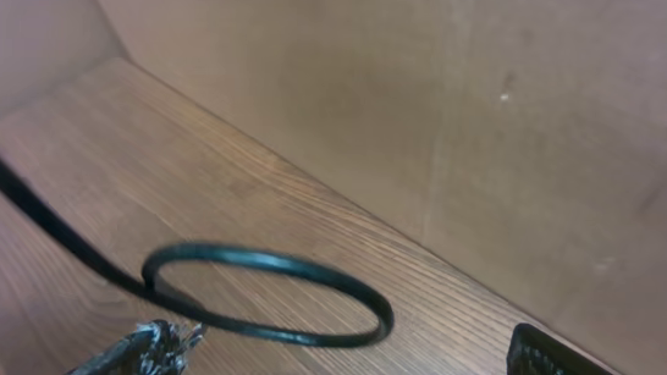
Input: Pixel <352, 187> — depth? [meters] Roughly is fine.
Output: 0.46 meters
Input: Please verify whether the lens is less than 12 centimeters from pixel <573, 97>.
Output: no
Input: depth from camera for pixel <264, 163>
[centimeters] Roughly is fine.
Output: 55 centimeters
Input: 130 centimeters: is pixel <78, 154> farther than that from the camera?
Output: no
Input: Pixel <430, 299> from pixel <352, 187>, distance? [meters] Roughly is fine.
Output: 0.15 meters
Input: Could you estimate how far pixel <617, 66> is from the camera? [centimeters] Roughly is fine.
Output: 19 centimeters
